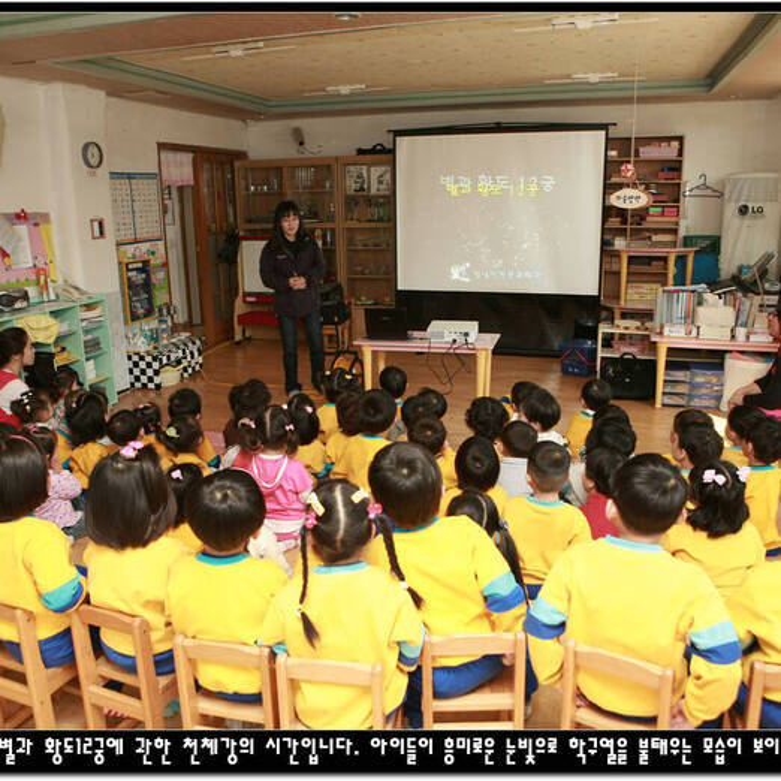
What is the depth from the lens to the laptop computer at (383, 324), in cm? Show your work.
Edge pixels: (364, 322), (406, 323)
True span parallel to the image plane ≈ 29.5 cm
Span in the image = √((406 − 364)² + (323 − 322)²) = 42 px
Focal length ≈ 730 px
Depth = focal length × true span ÷ span in the image = 730 × 29.5 ÷ 42 = 512.7 cm
